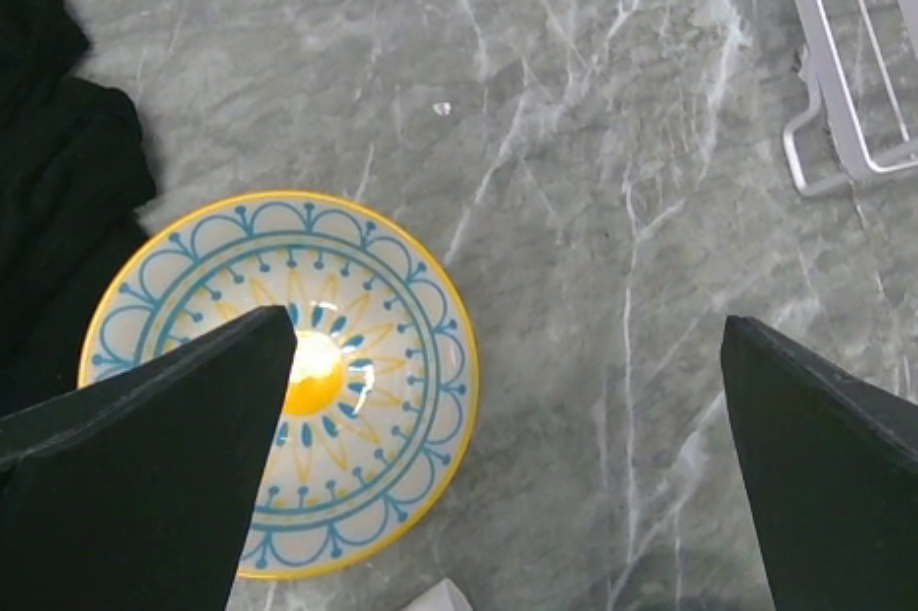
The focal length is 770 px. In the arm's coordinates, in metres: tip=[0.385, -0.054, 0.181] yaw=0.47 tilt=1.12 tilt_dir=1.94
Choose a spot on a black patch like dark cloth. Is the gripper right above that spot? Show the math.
Black patch like dark cloth: at (28, 168)
Spot straight below the gripper: (447, 365)
Error right in the image: about -0.145 m
Error up in the image: about 0.062 m
Image right, in the arm's axes = (cos(yaw), sin(yaw)) = (cos(0.47), sin(0.47)) = (0.892, 0.453)
Image up, in the arm's axes = (-sin(yaw), cos(yaw)) = (-0.453, 0.892)
Move = error right * image right + error up * image up = -0.145 * (0.892, 0.453) + 0.062 * (-0.453, 0.892) = (-0.157, -0.010) m
Goal = tip + move = (0.385, -0.054) + (-0.157, -0.010) = (0.228, -0.064) m
Length of the move = sqrt((-0.157)^2 + (-0.010)^2) = 0.157 m
Lined up (within 0.02 m)? 0.157 >= 0.02, so no
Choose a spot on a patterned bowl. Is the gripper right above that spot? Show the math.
Patterned bowl: at (377, 418)
Spot straight below the gripper: (447, 365)
Error right in the image: about -0.022 m
Error up in the image: about -0.019 m
Image right, in the arm's axes = (cos(yaw), sin(yaw)) = (cos(0.47), sin(0.47)) = (0.892, 0.453)
Image up, in the arm's axes = (-sin(yaw), cos(yaw)) = (-0.453, 0.892)
Move = error right * image right + error up * image up = -0.022 * (0.892, 0.453) + (-0.019) * (-0.453, 0.892) = (-0.011, -0.027) m
Goal = tip + move = (0.385, -0.054) + (-0.011, -0.027) = (0.374, -0.081) m
Length of the move = sqrt((-0.011)^2 + (-0.027)^2) = 0.029 m
Lined up (within 0.02 m)? 0.029 >= 0.02, so no
